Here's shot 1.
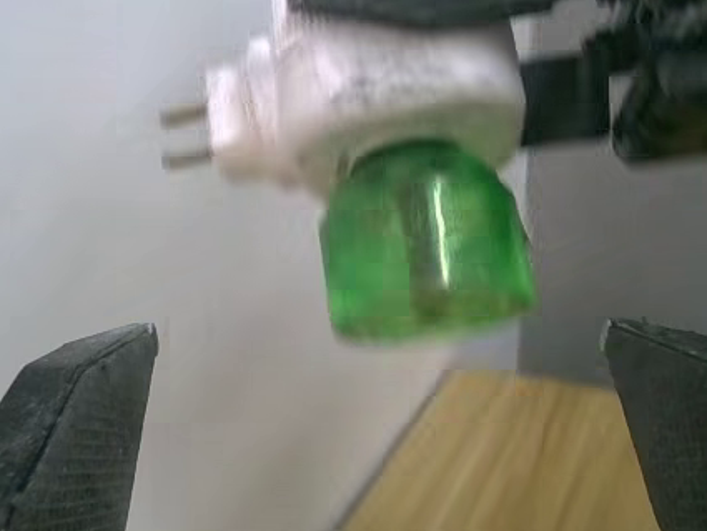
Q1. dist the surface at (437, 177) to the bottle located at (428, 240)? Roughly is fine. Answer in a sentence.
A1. The estimated distance from the bottle located at (428, 240) to the surface at (437, 177) is 1 centimetre.

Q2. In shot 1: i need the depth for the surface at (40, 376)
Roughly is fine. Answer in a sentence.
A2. The surface at (40, 376) lies at roughly 8 centimetres from the camera.

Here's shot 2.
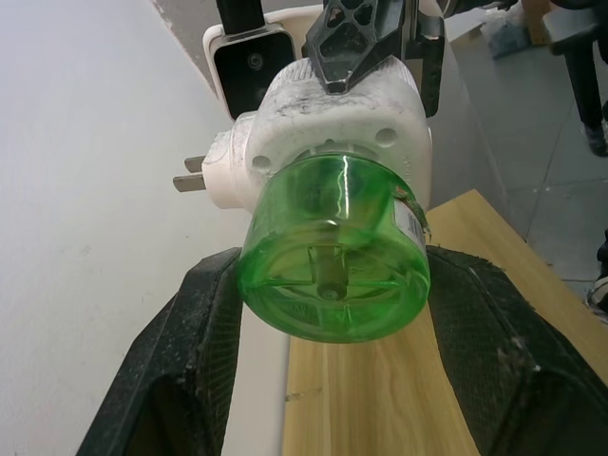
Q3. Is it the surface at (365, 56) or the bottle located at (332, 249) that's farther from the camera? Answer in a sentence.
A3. Given the surface at (365, 56) and the bottle located at (332, 249), the farther one from the lens is the surface at (365, 56).

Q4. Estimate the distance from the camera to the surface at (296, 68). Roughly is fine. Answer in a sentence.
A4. The camera is separated from the surface at (296, 68) by 11 centimetres.

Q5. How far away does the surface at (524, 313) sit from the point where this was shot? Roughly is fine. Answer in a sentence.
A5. The surface at (524, 313) has a depth from the camera of 6 centimetres.

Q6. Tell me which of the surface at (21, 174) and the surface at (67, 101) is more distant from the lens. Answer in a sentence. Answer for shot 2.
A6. Between the surface at (21, 174) and the surface at (67, 101), the object deeper in the scene is the surface at (67, 101).

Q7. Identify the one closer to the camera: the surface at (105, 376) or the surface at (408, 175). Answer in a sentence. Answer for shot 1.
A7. Between the surface at (105, 376) and the surface at (408, 175), the one that comes first in depth is the surface at (105, 376).

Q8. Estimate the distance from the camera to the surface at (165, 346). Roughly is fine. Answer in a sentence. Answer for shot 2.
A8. Relative to the camera, the surface at (165, 346) sits at a depth of 6 centimetres.

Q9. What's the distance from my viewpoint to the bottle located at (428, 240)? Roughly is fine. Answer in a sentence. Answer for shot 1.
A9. Along the camera's viewing axis, the bottle located at (428, 240) is 10 centimetres out.

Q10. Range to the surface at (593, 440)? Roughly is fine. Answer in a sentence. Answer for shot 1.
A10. The z-distance from the camera to the surface at (593, 440) is 42 centimetres.

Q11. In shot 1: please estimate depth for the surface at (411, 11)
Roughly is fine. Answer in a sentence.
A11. The range from the camera to the surface at (411, 11) is 10 centimetres.

